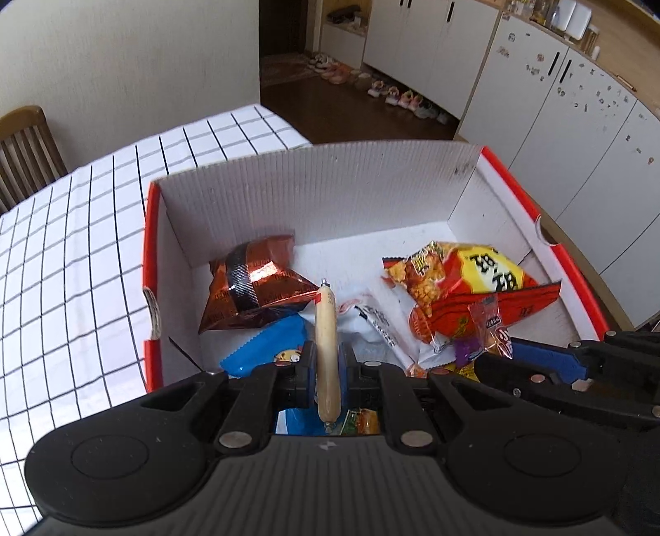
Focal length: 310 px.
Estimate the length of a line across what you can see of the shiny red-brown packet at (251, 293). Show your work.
Physical size ≈ 5.7 cm
Edges: (233, 249), (264, 325)
Size in the image = √((264 − 233)² + (325 − 249)²) = 82 px
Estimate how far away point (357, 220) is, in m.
0.28
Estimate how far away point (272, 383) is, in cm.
8.6
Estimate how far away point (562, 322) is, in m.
0.18
